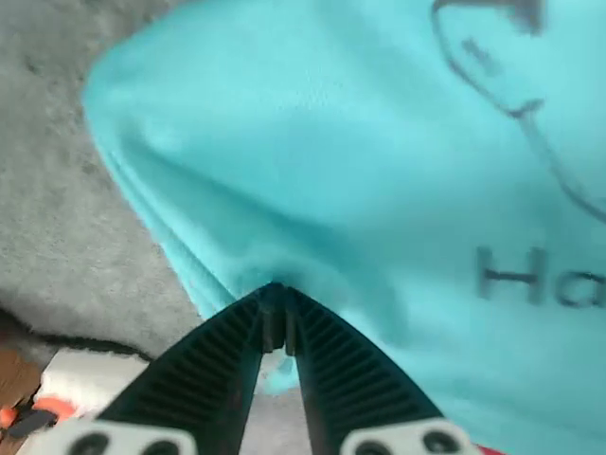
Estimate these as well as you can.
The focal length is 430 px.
what is distance of the surface at (65, 385) to the camera
Measure in mm. -> 230 millimetres.
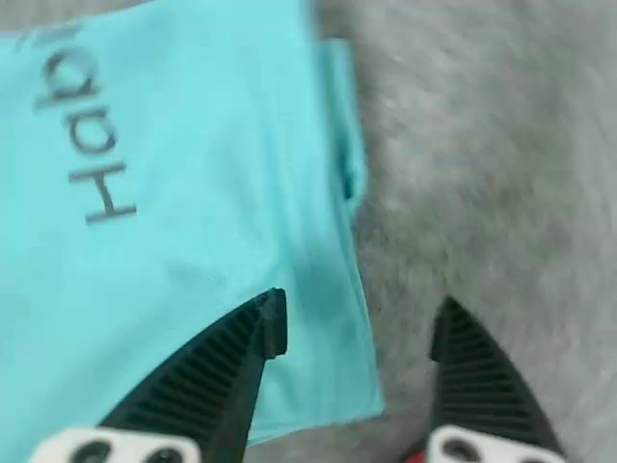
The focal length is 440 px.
what is distance of the teal shirt at (174, 242) to the camera
Measure in mm. -> 168 millimetres.
